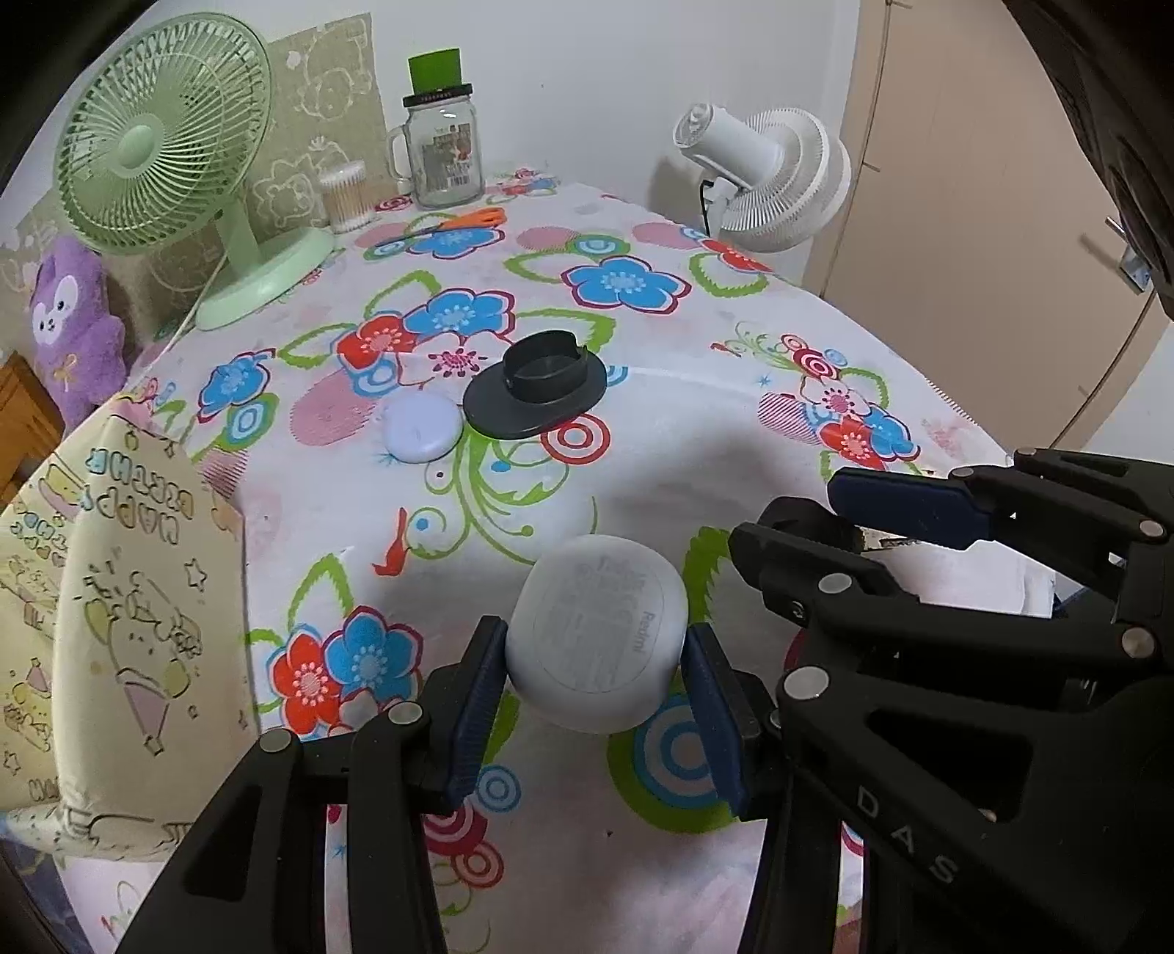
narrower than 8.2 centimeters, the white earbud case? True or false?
True
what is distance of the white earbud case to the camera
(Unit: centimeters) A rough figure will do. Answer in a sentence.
The white earbud case has a depth from the camera of 11 centimeters.
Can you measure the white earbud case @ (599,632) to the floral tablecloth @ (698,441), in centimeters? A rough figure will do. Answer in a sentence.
The floral tablecloth lies at a distance from the white earbud case of about 12 centimeters.
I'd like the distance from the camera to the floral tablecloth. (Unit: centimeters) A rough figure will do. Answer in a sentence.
In camera coordinates, the floral tablecloth has a depth of 20 centimeters.
